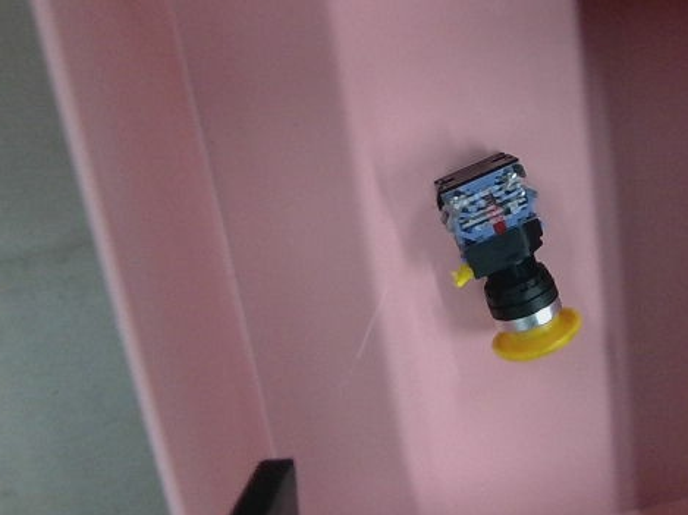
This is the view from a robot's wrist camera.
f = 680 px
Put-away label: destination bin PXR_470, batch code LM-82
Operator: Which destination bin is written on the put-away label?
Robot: PXR_470
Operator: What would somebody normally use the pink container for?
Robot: Holding or sorting parts
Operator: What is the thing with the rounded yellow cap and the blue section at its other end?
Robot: It looks like an industrial mushroom-head push-button switch with a contact block attached.
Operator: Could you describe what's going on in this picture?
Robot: A single electrical part lies on the floor of a pink container, seen from above. A grey surface is visible outside the container on the left, and a dark shape pokes in at the bottom edge.
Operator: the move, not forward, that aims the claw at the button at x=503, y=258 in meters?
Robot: Right: 0.008 m; up: 0.034 m
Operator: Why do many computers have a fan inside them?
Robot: A fan moves air through the computer to carry heat away from parts such as the processor.
